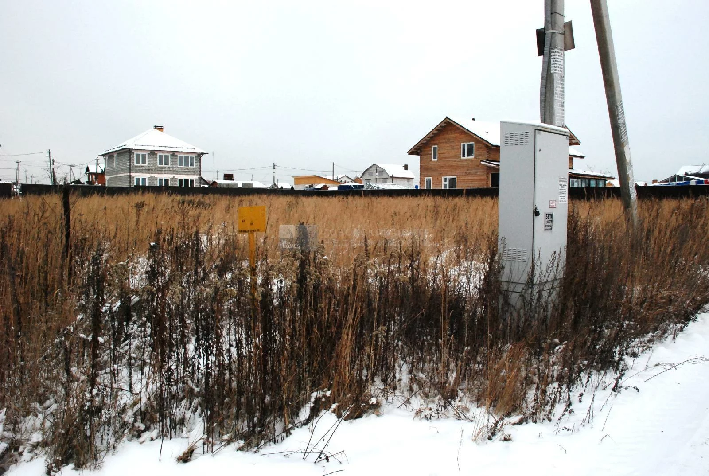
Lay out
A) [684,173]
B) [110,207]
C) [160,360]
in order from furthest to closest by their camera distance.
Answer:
[684,173]
[110,207]
[160,360]

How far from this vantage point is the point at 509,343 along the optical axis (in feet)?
13.2

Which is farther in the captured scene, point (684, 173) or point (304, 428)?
point (684, 173)

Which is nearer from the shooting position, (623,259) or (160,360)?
(160,360)

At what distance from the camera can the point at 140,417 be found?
3.15 m

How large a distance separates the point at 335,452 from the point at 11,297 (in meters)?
2.94

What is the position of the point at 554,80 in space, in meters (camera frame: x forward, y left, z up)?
(5.47, -2.43, 1.92)

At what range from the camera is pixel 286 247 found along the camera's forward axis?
431 centimetres

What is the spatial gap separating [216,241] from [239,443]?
195 inches

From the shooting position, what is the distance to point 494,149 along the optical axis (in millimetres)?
36000

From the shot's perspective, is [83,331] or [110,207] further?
[110,207]

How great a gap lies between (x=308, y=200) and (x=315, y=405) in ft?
44.3

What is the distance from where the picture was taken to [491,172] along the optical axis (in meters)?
36.3

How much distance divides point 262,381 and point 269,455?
0.48m

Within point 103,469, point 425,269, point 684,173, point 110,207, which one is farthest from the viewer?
point 684,173

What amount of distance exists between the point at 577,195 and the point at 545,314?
1190 cm

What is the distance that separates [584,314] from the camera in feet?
14.3

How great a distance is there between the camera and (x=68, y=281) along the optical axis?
177 inches

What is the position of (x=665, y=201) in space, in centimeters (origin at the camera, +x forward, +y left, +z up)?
(1158, -802, 94)

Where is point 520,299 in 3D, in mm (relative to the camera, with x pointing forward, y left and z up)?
(4539, -1671, -620)

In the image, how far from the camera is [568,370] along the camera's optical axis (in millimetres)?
3500

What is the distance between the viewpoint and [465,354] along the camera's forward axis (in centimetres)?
364

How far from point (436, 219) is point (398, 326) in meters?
7.05
